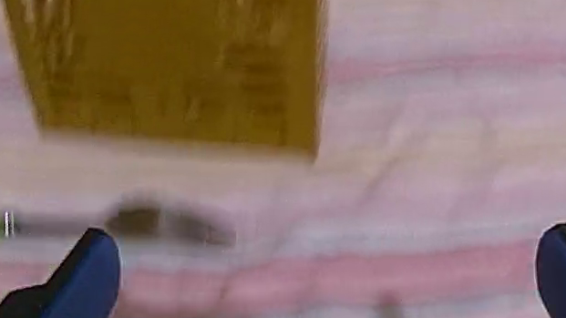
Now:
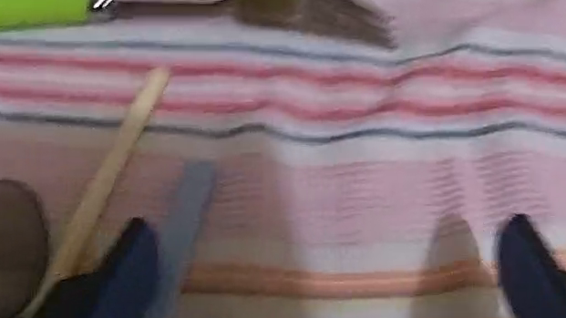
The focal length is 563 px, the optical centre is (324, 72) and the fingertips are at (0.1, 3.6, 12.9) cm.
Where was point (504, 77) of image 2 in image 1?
[319, 271]
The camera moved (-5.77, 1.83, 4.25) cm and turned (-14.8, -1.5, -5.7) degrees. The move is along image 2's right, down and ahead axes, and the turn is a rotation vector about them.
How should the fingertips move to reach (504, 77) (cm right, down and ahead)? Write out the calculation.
In image 1: (319, 271)
Lens distortion: small
Corrected for the turn = (319, 271) rotated by (14.8, 1.5, 5.7) degrees = (322, 117)
Shift in x = 322 - 504 = -182 px
Pixels from centre = 322 - 324 = -2 px
Depth = (focal length · move right - pixels from centre · move ahead) / shift = (563 · (-5.77) - (-2) · 4.25) / (-182) = (-3248.51 - (-8.5)) / (-182) = -3240.01 / (-182) = 17.8 cm
Right of the camera ≈ 5.9 cm
Down from the camera ≈ 0.2 cm
From the fingertips = (right, down, depth) - fingertips = (5.9, 0.2, 17.8) - (0.1, 3.6, 12.9) = (5.8, -3.4, 4.9) cm
Would closing now pinch that exact spot? no
